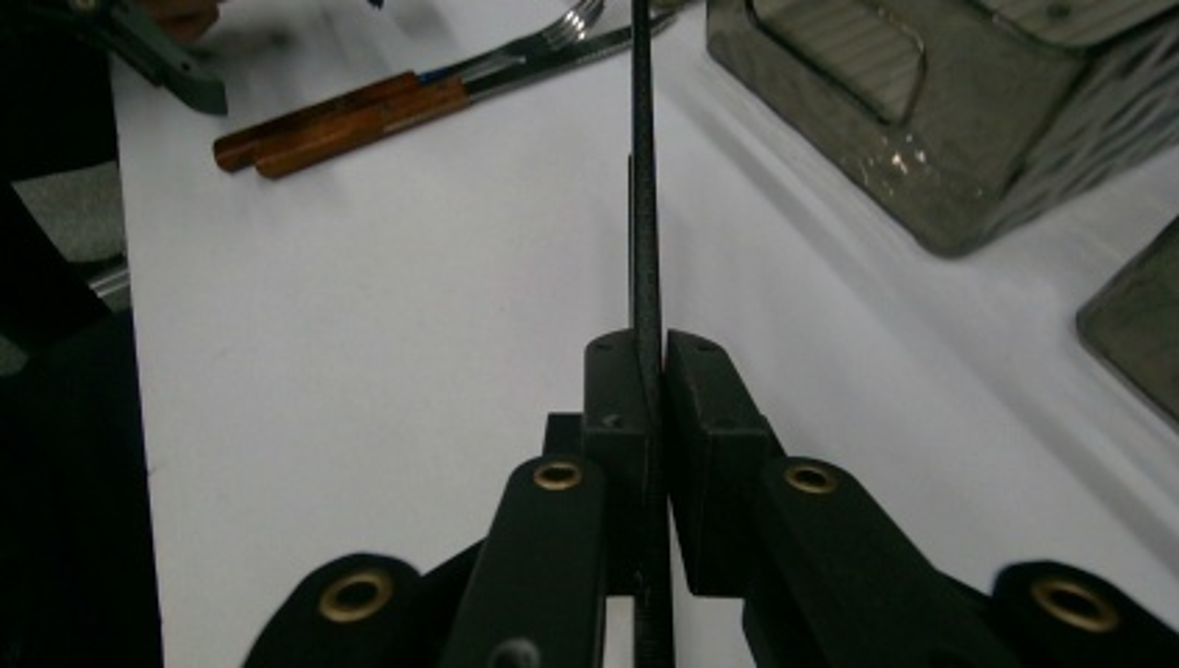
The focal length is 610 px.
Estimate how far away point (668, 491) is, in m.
0.09
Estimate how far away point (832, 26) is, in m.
0.19
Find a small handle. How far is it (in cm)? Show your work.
Position in the image: (304, 146)
Endpoints: (258, 162), (466, 93)
Size in pixels = √((466 - 258)² + (162 - 93)²) = 219 px
Actual size ≈ 9.6 cm
Depth = focal length × actual size / size in pixels = 610 × 9.6 / 219 = 26.7 cm
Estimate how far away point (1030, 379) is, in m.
0.17
